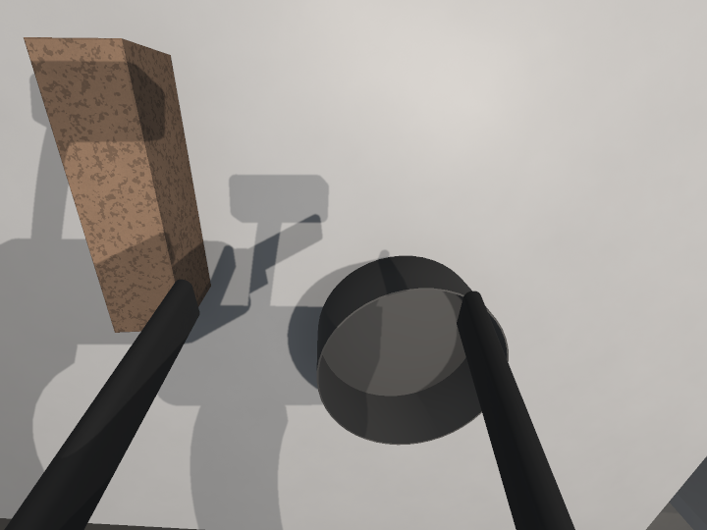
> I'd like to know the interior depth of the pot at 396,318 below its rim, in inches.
~2.0 in
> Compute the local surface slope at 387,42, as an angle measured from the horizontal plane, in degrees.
~0 deg
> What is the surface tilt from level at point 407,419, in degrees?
~90 deg
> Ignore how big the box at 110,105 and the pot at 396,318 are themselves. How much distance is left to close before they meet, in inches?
~3.5 in
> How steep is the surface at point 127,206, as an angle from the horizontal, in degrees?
~0 deg
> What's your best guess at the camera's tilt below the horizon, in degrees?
~66 deg
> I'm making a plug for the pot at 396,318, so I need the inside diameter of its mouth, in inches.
~5.4 in
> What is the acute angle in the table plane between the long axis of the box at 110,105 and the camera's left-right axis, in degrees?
~90 deg
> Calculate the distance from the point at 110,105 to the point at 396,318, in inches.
~9.2 in
